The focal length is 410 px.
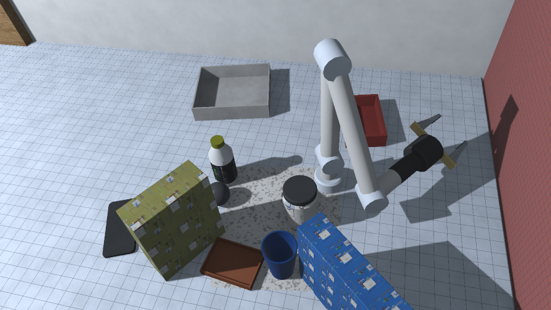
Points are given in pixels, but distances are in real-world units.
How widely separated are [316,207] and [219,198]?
8.78 inches

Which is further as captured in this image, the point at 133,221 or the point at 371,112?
the point at 371,112

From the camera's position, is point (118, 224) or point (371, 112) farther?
point (371, 112)

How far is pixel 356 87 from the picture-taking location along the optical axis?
3.940 feet

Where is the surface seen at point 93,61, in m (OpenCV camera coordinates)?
(-0.622, -0.318, 1.384)

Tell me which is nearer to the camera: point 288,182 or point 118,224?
point 288,182

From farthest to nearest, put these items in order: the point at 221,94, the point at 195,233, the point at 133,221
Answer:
the point at 221,94 → the point at 195,233 → the point at 133,221

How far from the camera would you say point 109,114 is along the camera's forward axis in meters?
1.201

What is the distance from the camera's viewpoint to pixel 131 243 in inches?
35.43

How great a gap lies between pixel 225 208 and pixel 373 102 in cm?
50.7

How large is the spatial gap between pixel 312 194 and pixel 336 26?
581mm

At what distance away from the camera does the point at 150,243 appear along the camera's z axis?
0.739m

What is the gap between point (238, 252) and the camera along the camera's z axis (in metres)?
0.872

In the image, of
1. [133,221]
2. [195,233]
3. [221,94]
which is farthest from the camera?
[221,94]

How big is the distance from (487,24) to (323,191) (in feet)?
2.067

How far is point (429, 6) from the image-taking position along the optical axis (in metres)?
1.067

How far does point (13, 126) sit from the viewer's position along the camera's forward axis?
1.196 metres

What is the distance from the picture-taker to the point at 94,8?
132.5 centimetres

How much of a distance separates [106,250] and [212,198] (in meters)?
0.291

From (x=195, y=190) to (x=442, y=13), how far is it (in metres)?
0.803

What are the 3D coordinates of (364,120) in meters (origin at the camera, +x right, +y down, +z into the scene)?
(0.242, -0.095, 1.105)

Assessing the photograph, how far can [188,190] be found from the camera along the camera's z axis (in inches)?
29.06

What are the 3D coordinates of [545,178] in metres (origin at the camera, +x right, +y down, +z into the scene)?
(0.480, 0.041, 0.720)
